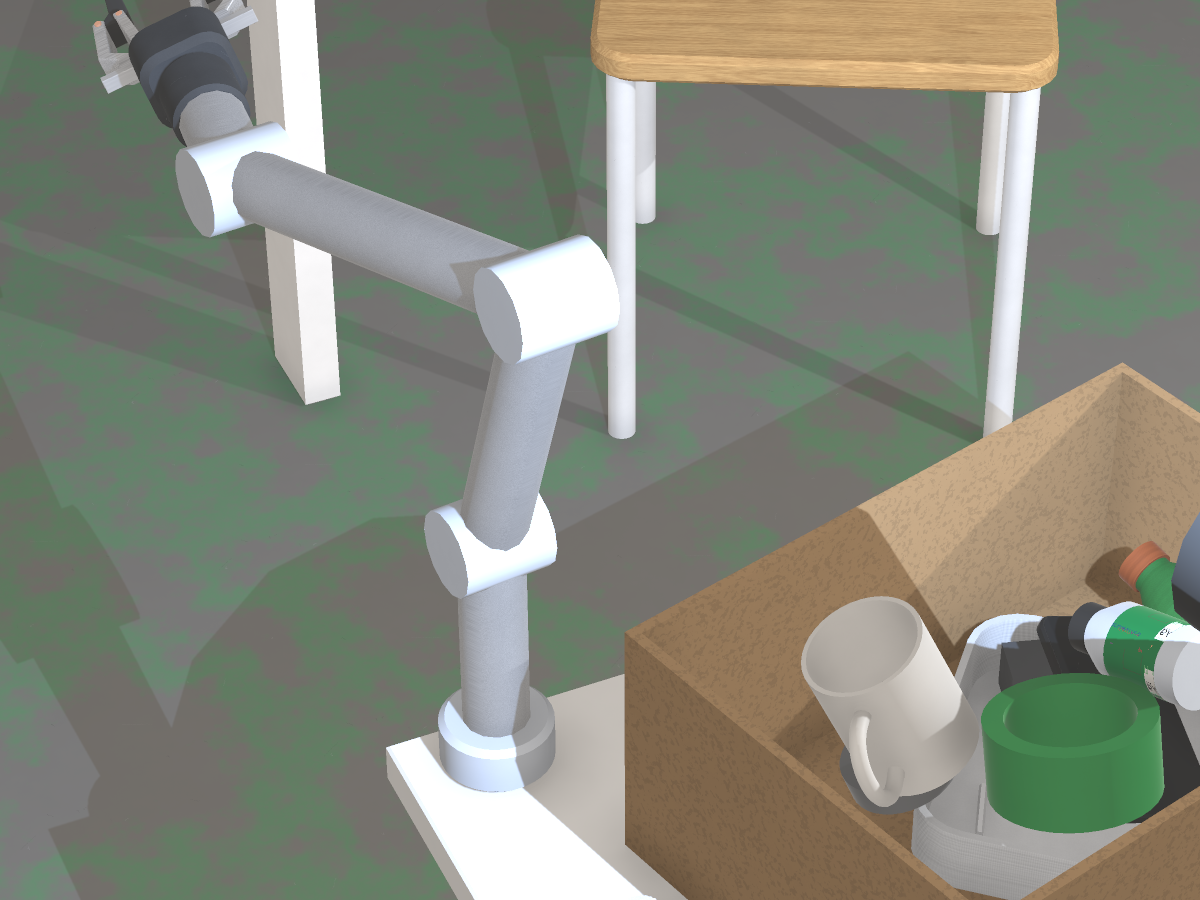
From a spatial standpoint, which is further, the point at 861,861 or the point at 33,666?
the point at 33,666

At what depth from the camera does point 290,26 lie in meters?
3.341

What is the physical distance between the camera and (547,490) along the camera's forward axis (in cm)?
351.5

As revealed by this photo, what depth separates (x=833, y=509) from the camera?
3490 millimetres

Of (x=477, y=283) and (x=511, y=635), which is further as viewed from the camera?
(x=511, y=635)

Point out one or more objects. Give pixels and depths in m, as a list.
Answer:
- mug (890, 698): 1.995 m

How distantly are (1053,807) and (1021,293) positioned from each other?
1.524 meters

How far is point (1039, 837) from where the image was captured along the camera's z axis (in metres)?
2.104

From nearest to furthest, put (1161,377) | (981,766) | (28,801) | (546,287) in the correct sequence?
(546,287), (981,766), (28,801), (1161,377)

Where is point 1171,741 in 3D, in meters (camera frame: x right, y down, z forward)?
(0.337, 0.172, 2.080)

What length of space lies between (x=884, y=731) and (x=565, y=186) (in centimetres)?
198.4

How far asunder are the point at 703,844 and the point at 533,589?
137.6 centimetres

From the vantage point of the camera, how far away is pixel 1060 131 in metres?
4.012

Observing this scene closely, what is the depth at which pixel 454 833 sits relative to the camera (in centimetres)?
211.8

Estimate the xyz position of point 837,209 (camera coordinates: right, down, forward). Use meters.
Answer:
(0.262, -0.266, 3.894)

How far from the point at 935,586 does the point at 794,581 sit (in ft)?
0.448

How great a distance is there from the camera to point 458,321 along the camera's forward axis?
3736 mm

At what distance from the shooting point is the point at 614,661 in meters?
3.317
